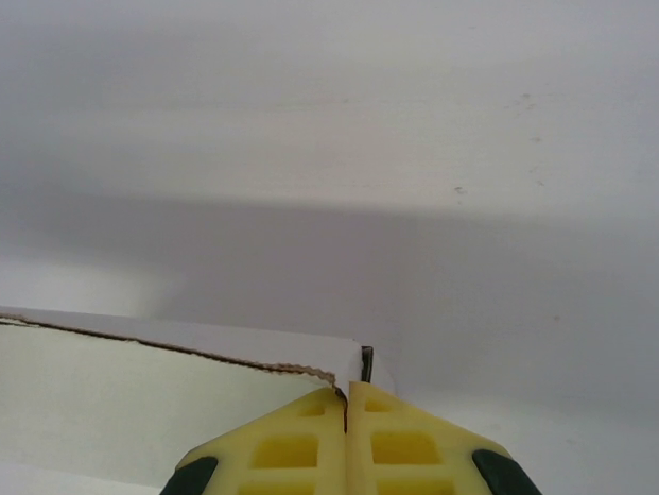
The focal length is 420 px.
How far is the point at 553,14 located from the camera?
0.260m

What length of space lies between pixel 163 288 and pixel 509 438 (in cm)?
20.0

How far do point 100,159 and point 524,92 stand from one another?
28.4 cm

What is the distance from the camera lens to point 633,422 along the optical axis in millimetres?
178

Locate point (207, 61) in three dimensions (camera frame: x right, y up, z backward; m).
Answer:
(-0.090, 0.137, -0.305)

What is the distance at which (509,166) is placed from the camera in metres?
0.230

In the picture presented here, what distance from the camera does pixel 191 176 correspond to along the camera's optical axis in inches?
10.67

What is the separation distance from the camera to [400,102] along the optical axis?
0.850 feet

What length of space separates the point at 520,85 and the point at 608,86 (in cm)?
4.8

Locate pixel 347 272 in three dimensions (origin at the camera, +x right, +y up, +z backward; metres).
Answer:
(0.010, -0.014, -0.228)

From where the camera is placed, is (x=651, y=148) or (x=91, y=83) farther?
(x=91, y=83)

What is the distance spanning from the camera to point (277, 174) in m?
0.258

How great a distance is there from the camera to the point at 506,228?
8.61 inches

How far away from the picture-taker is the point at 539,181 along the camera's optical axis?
22.4cm

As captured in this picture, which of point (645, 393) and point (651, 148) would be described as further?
point (651, 148)

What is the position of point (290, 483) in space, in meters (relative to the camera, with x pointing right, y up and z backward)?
(-0.006, -0.034, -0.059)

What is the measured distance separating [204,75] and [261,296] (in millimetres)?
174

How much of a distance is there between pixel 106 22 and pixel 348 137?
0.246 metres

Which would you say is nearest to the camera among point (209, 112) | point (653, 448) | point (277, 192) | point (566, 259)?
point (653, 448)

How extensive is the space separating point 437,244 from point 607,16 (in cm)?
18.3

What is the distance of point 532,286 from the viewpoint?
0.206m

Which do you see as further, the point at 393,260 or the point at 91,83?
the point at 91,83

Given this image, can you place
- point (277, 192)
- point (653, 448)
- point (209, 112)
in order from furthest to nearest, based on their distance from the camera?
point (209, 112), point (277, 192), point (653, 448)
